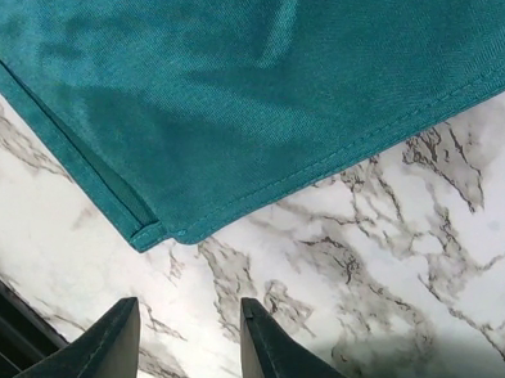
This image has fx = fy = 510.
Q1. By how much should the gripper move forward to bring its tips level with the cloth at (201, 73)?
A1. approx. 0.060 m

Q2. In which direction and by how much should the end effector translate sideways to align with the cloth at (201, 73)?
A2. 0.004 m right

